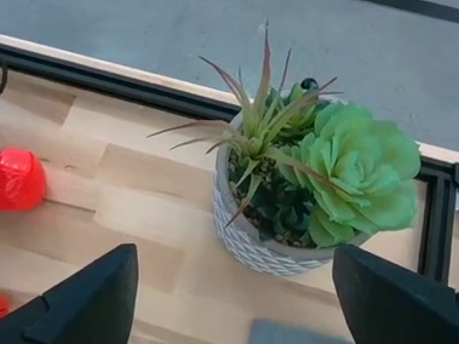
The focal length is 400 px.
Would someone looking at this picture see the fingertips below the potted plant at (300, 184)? yes
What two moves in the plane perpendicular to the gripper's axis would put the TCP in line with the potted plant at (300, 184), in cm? 4.7 cm to the right, 2.7 cm down
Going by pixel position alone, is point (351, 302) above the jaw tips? no
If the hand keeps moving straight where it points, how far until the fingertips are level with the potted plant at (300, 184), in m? 0.139 m
